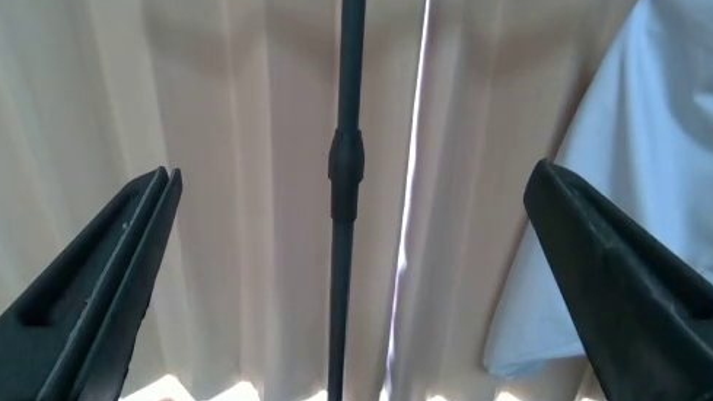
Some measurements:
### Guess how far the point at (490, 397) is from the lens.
~38.6 inches.

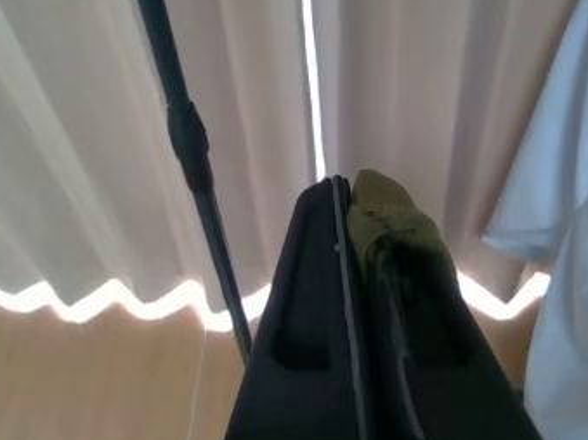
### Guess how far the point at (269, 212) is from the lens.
~37.1 inches.

